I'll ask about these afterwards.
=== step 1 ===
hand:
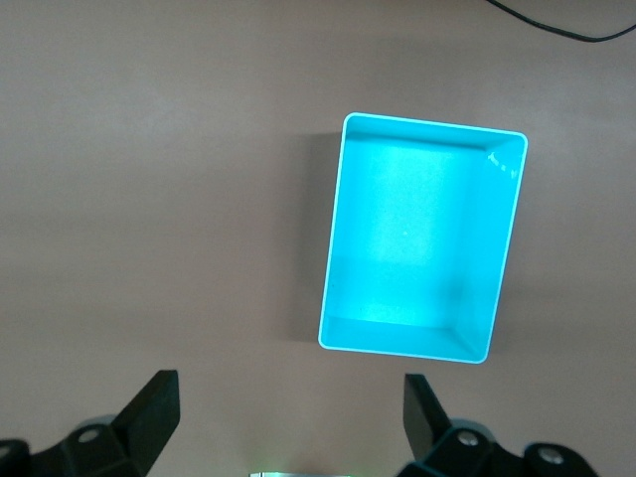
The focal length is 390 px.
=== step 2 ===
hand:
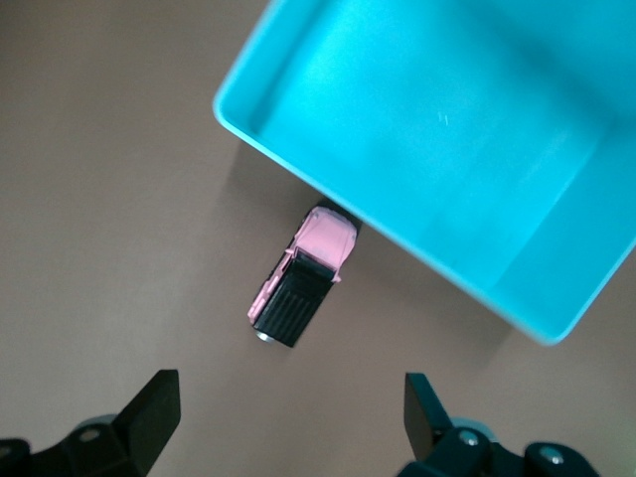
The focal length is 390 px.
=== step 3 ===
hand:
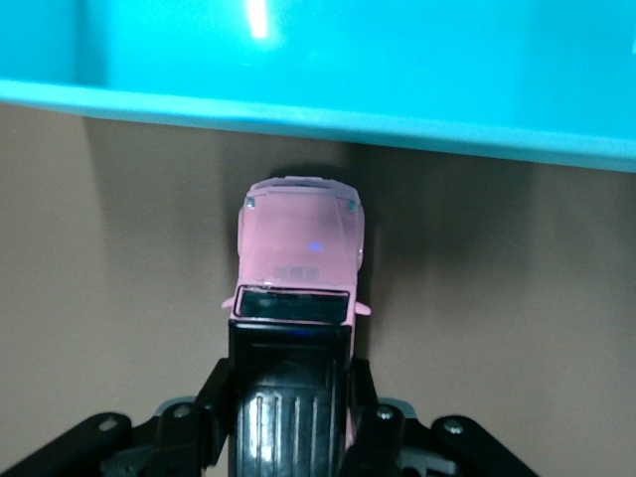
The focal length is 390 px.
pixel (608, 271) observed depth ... 17.8 centimeters
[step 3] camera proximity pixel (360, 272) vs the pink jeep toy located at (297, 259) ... the pink jeep toy located at (297, 259)
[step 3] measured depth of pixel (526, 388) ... 18.9 centimeters
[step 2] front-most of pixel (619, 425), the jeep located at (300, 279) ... the jeep located at (300, 279)
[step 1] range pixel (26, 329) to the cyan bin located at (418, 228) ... 67.4 centimeters
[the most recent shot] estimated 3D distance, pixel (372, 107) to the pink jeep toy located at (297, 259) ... 8.1 centimeters
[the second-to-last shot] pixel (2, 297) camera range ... 35.3 centimeters
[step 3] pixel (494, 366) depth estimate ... 18.8 centimeters
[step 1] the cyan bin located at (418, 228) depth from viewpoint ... 61.5 centimeters
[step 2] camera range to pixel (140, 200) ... 34.9 centimeters
